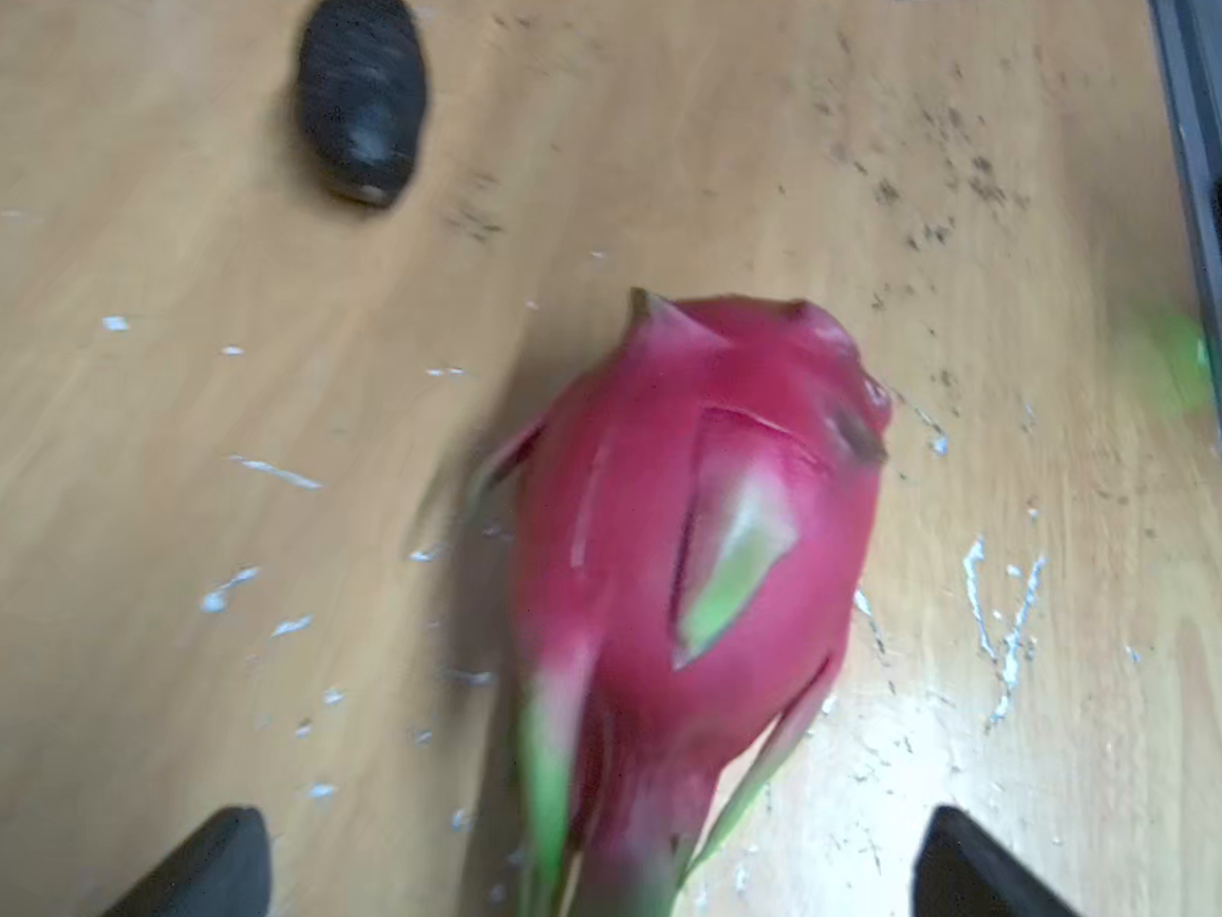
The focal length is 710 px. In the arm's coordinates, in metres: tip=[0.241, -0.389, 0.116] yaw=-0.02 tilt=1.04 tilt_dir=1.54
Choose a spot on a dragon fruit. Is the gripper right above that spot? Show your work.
Dragon fruit: at (700, 527)
Spot straight below the gripper: (561, 869)
Gap right in the image ≈ 0.028 m
Gap up in the image ≈ 0.056 m
Image right, in the arm's axes = (cos(yaw), sin(yaw)) = (cos(-0.02), sin(-0.02)) = (1.000, -0.020)
Image up, in the arm's axes = (-sin(yaw), cos(yaw)) = (0.020, 1.000)
Move = gap right × image right + gap up × image up = 0.028 × (1.000, -0.020) + 0.056 × (0.020, 1.000) = (0.029, 0.055) m
Target = tip + move = (0.241, -0.389) + (0.029, 0.055) = (0.270, -0.334) m
Distance to move = √(0.029² + 0.055²) = 0.062 m
Lined up (within 0.02 m)? 0.062 ≥ 0.02, so no
